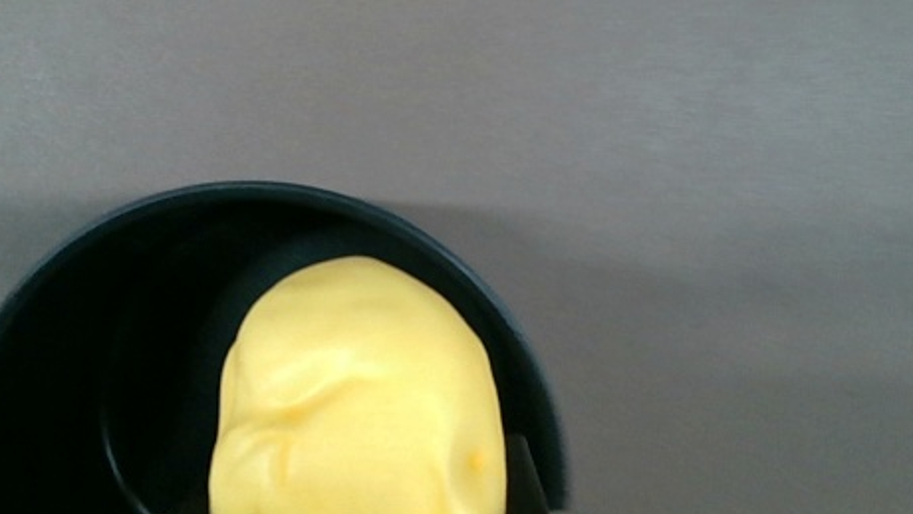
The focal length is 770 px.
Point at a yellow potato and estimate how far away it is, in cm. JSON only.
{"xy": [362, 451], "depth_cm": 11.9}
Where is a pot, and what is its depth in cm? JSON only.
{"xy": [84, 372], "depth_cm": 27.5}
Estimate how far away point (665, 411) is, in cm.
29.3
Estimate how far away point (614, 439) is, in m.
0.29
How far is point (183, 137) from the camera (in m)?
0.29
